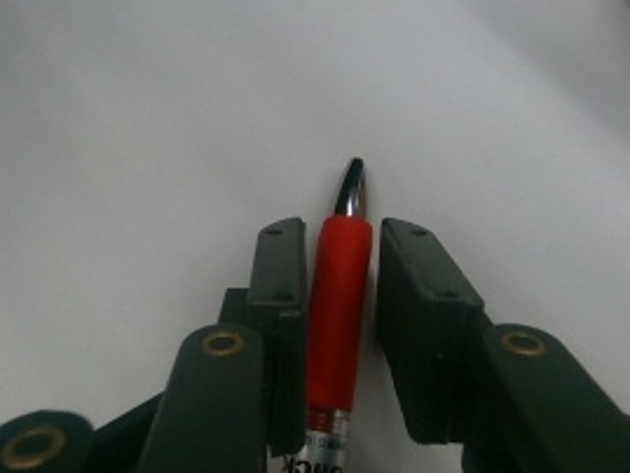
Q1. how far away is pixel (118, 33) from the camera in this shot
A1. ~0.134 m

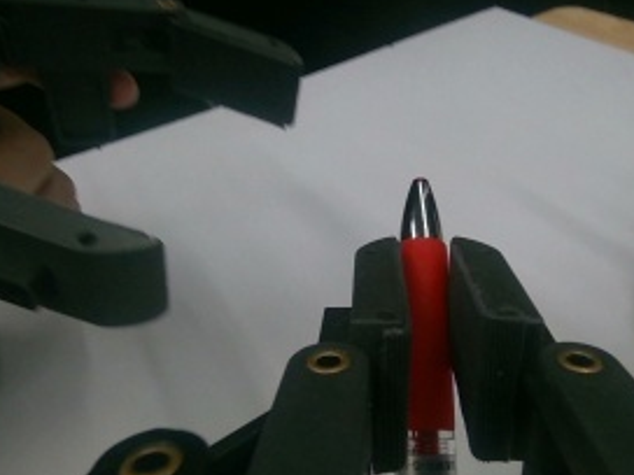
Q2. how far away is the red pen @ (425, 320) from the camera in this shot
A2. ~0.085 m

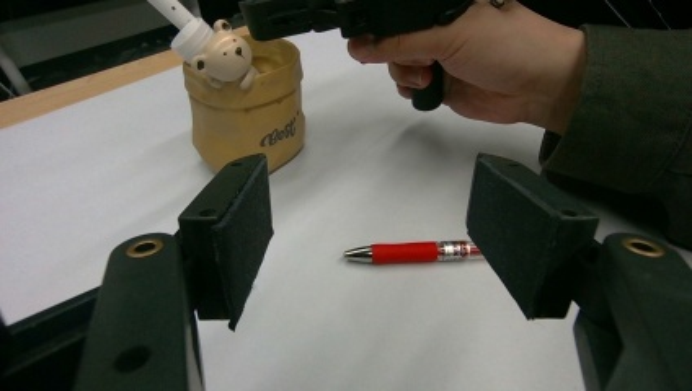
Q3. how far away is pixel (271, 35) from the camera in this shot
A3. ~0.220 m

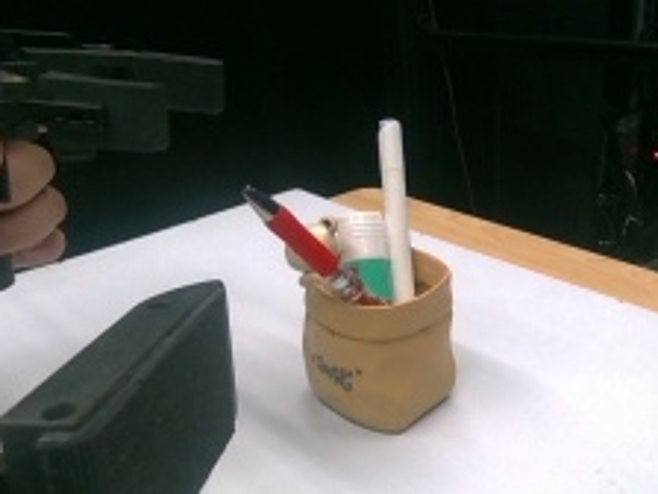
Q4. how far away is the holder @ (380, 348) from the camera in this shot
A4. ~0.309 m

